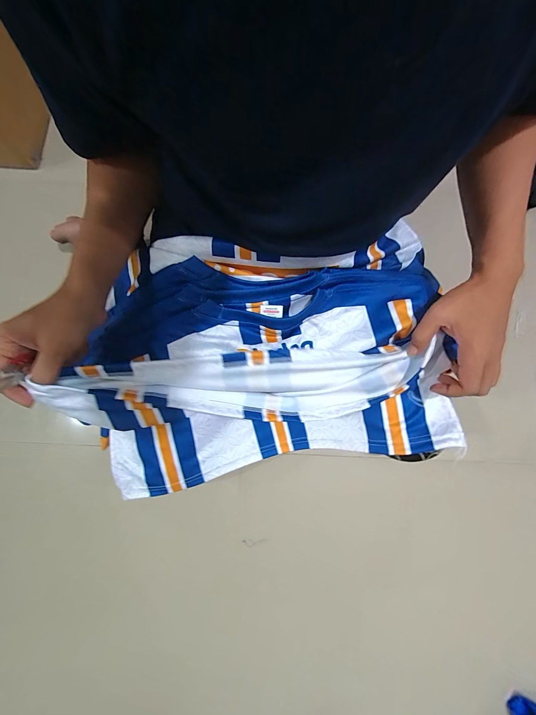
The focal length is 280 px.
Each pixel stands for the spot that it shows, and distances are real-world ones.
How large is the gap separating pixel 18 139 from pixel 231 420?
81.5cm

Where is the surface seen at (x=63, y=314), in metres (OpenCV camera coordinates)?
(-0.232, -0.048, 0.322)

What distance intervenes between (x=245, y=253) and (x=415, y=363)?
27.8cm

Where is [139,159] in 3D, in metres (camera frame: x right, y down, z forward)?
(-0.165, -0.255, 0.365)

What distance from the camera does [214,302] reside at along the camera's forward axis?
38.4 cm

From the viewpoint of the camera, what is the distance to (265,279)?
15.94 inches

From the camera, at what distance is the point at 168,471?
0.452m

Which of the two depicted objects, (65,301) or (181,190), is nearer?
(65,301)

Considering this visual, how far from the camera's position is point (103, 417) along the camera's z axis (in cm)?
36.8

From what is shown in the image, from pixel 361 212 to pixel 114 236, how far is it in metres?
0.337

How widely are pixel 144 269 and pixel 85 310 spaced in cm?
11.5

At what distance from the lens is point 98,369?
33.8cm

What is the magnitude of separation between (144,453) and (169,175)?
410 millimetres

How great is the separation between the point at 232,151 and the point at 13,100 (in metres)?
0.638

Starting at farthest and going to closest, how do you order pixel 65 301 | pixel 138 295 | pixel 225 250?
pixel 138 295
pixel 225 250
pixel 65 301

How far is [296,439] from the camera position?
51.1cm

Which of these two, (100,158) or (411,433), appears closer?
(100,158)

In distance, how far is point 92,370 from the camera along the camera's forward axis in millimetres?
338

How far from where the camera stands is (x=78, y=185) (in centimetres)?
88.2

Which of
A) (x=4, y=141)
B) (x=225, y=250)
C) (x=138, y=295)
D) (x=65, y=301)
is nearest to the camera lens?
(x=65, y=301)

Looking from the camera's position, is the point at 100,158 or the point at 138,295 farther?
the point at 138,295

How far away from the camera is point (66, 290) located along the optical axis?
32.7 cm

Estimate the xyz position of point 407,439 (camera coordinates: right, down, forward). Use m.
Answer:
(0.201, 0.118, 0.408)
